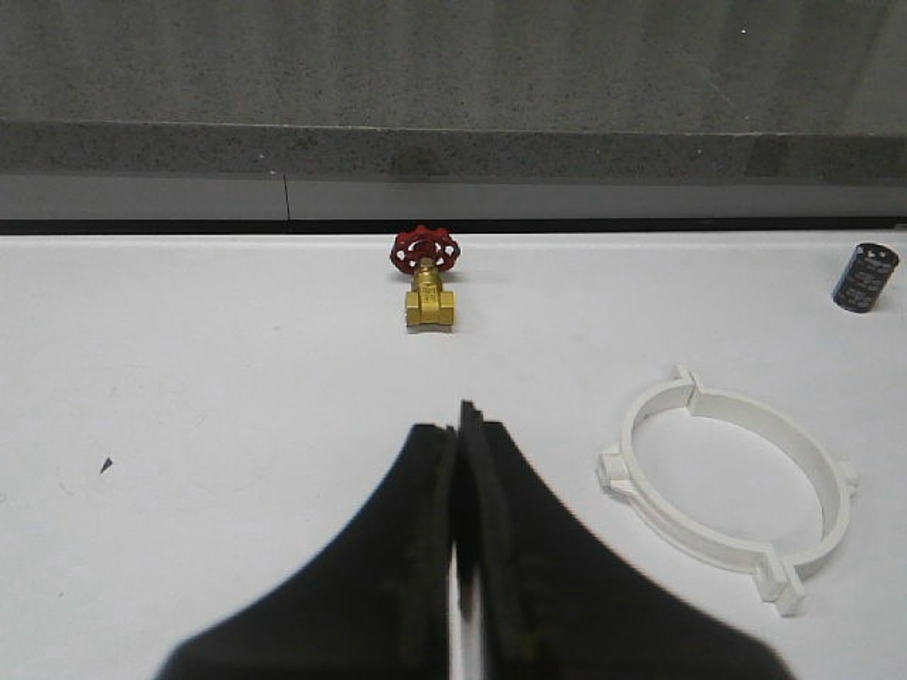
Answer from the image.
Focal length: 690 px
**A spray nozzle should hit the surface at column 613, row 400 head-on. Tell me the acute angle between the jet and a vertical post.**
0°

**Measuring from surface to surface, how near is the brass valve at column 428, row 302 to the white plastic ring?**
13cm

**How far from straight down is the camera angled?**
48°

